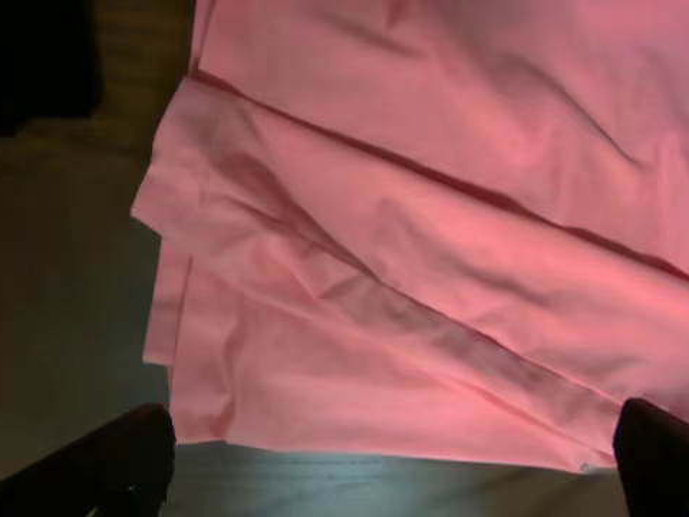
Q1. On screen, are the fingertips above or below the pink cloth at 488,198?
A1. below

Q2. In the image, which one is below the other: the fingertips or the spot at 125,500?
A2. the spot at 125,500

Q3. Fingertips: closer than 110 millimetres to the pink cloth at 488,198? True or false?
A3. false

